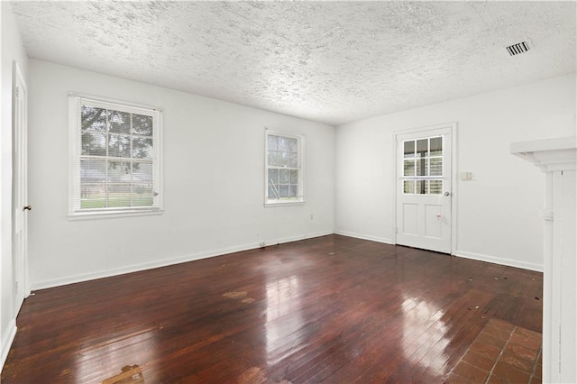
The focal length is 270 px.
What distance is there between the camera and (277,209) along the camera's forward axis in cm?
551

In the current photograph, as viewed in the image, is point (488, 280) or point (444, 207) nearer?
point (488, 280)

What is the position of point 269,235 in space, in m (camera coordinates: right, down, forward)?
(-0.38, 0.86, 5.38)

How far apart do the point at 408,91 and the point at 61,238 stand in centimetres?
509

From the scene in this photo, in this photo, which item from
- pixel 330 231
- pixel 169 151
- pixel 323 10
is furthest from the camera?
pixel 330 231

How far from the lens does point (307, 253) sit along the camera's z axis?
4734 millimetres

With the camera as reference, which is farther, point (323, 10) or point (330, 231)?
point (330, 231)

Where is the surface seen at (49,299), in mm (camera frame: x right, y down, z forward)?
(-2484, 1118, 2846)

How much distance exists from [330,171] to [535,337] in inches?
188

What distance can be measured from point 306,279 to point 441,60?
3.05 metres

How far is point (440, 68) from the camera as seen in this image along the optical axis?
133 inches

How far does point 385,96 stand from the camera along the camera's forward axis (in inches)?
175

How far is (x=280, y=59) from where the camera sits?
123 inches

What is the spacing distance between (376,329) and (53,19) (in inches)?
151

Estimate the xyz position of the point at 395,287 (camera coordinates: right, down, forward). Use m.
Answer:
(1.25, 1.11, 3.20)

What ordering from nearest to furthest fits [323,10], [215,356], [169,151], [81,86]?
1. [215,356]
2. [323,10]
3. [81,86]
4. [169,151]

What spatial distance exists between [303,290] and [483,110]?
155 inches

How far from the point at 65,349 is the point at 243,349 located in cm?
130

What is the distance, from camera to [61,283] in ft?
10.7

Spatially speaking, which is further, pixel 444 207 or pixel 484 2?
pixel 444 207

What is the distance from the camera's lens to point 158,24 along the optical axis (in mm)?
2469

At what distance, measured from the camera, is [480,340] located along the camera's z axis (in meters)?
2.13

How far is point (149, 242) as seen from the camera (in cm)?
392
